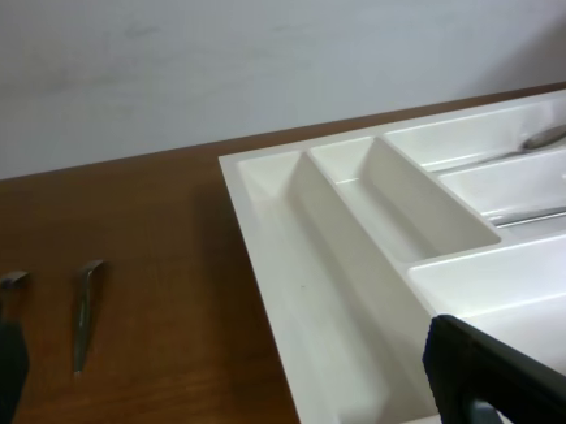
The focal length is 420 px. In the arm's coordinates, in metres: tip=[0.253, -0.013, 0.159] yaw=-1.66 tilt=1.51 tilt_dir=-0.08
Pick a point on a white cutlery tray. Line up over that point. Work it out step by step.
White cutlery tray: at (379, 250)
Going straight down, the gripper lands: below the picture
Error right in the picture ≈ 0.090 m
Error up in the picture ≈ 0.171 m
Picture right, in the arm's axes = (cos(yaw), sin(yaw)) = (cos(-1.66), sin(-1.66)) = (-0.089, -0.996)
Picture up, in the arm's axes = (-sin(yaw), cos(yaw)) = (0.996, -0.089)
Move = error right × picture right + error up × picture up = 0.090 × (-0.089, -0.996) + 0.171 × (0.996, -0.089) = (0.162, -0.105) m
Goal = tip + move = (0.253, -0.013) + (0.162, -0.105) = (0.415, -0.118) m
Length of the move = √(0.162² + (-0.105)²) = 0.193 m
Lined up to begin with (within 0.02 m)? 0.193 ≥ 0.02, so no
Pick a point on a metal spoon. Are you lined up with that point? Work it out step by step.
Metal spoon: at (14, 278)
Going straight down, the gripper lands: below the picture
Error right in the picture ≈ -0.225 m
Error up in the picture ≈ 0.236 m
Picture right, in the arm's axes = (cos(yaw), sin(yaw)) = (cos(-1.66), sin(-1.66)) = (-0.089, -0.996)
Picture up, in the arm's axes = (-sin(yaw), cos(yaw)) = (0.996, -0.089)
Move = error right × picture right + error up × picture up = -0.225 × (-0.089, -0.996) + 0.236 × (0.996, -0.089) = (0.255, 0.203) m
Goal = tip + move = (0.253, -0.013) + (0.255, 0.203) = (0.508, 0.190) m
Length of the move = √(0.255² + 0.203²) = 0.326 m
Lined up (within 0.02 m)? 0.326 ≥ 0.02, so no
